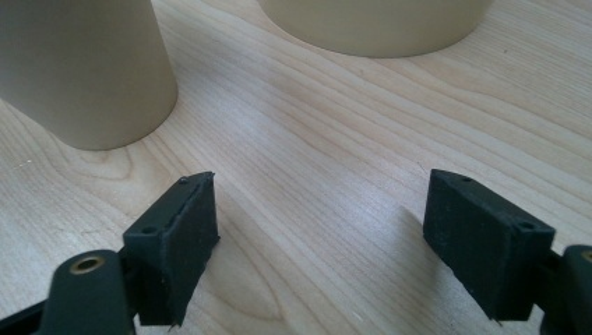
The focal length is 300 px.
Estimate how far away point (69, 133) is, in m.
0.110
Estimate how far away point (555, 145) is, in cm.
12.2
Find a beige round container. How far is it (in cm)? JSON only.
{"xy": [373, 28], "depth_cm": 13.3}
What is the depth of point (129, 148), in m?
0.120
